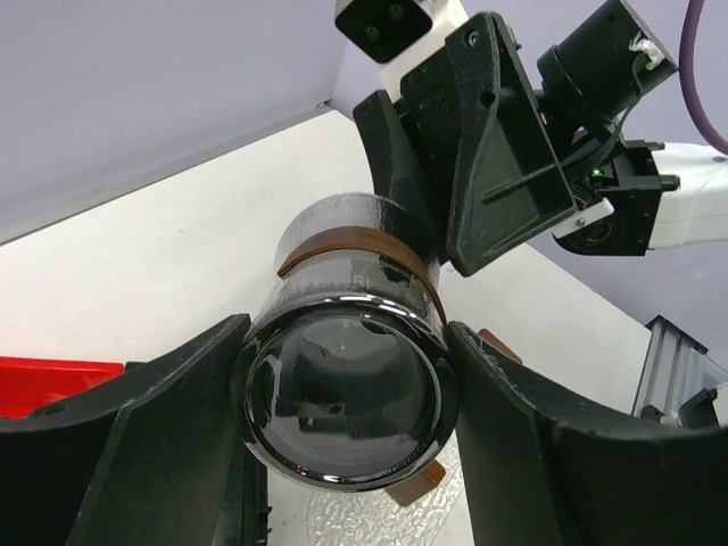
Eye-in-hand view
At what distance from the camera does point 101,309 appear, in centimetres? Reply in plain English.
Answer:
The camera is separated from point 101,309 by 47.6 cm.
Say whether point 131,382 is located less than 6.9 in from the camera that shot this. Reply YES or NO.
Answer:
YES.
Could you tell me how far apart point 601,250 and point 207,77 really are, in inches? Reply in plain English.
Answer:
As the crow flies, point 601,250 to point 207,77 is 22.0 in.
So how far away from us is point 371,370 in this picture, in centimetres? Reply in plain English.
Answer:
Point 371,370 lies at roughly 12.3 cm from the camera.
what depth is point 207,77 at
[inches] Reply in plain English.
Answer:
In camera coordinates, point 207,77 has a depth of 24.5 in.
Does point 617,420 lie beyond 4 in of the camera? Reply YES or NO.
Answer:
NO.
